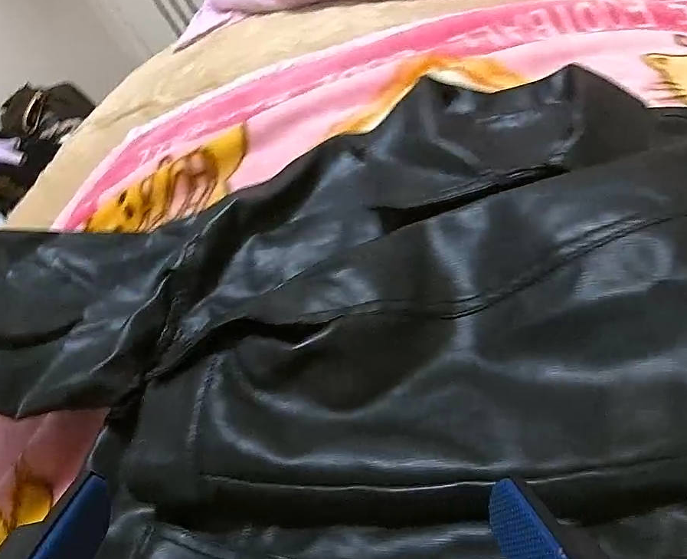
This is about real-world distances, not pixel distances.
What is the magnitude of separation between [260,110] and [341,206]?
26.0 centimetres

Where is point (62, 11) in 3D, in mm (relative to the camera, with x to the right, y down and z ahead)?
(-1738, -1838, 2300)

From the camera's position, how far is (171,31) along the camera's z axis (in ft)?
9.263

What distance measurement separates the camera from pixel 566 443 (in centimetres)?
14.7

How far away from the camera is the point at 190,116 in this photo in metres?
0.619

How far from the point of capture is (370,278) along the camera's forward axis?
0.219 metres

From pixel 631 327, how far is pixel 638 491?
0.064m

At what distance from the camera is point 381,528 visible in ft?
0.521

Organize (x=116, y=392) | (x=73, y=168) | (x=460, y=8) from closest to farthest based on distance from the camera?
(x=116, y=392) < (x=460, y=8) < (x=73, y=168)

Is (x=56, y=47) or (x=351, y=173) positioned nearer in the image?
(x=351, y=173)

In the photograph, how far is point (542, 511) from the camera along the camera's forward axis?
85 mm

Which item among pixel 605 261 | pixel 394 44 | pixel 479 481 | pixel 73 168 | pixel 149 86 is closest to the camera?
pixel 479 481

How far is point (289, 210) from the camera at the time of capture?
0.313 metres

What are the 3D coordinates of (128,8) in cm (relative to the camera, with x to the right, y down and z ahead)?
(-142.5, -196.9, 265.9)

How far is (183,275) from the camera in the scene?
0.293 m

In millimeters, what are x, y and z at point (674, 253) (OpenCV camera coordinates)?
(143, -17, 167)

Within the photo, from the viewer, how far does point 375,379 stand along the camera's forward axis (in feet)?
0.655

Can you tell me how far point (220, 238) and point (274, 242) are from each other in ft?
0.122

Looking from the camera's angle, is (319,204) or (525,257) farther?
(319,204)

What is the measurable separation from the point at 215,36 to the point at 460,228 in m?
1.281

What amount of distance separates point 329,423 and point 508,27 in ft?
1.525

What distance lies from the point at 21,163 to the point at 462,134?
173.5 centimetres

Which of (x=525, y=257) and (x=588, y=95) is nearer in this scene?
(x=525, y=257)
